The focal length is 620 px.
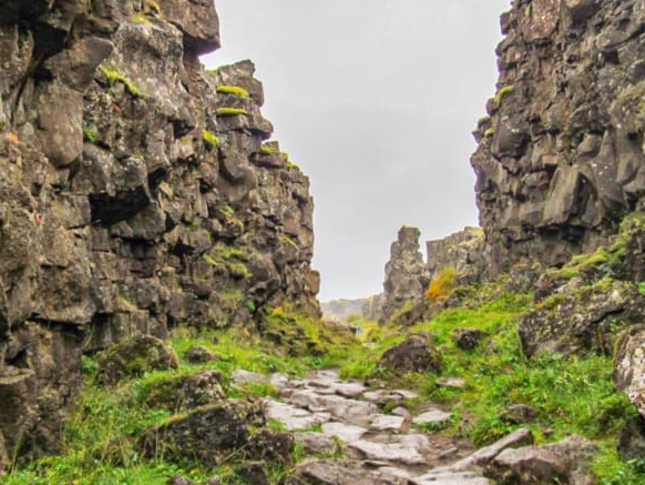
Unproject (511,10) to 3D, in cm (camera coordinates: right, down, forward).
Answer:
(1474, -1807, 4690)

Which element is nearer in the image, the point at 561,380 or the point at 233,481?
the point at 233,481

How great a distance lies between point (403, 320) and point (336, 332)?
14993mm

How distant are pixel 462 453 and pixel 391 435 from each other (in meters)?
2.25

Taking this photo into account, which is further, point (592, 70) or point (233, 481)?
point (592, 70)

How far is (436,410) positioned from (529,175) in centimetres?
2899

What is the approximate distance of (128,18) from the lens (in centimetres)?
2048

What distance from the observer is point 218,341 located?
26.9 meters

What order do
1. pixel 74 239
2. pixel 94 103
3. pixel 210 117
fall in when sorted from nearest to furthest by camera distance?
pixel 74 239
pixel 94 103
pixel 210 117

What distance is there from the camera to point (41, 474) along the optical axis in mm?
8948

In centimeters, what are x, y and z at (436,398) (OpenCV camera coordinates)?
(324, 440, 1773)

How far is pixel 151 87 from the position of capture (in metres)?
20.4

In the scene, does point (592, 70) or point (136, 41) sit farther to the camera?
point (592, 70)

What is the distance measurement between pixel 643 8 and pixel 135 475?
30.8 meters

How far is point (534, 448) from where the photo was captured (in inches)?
404

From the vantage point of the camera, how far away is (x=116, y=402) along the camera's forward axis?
38.6 feet

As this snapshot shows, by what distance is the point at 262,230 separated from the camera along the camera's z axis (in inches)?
1583

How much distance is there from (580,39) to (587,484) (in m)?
34.8

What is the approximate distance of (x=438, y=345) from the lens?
24168 mm

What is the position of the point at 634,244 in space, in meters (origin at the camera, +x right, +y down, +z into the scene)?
(13.09, 0.08, 25.54)

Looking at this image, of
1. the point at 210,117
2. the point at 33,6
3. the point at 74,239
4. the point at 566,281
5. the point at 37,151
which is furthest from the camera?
the point at 210,117

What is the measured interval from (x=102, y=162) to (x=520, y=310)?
82.0 feet

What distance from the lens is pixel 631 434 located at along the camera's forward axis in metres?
9.12
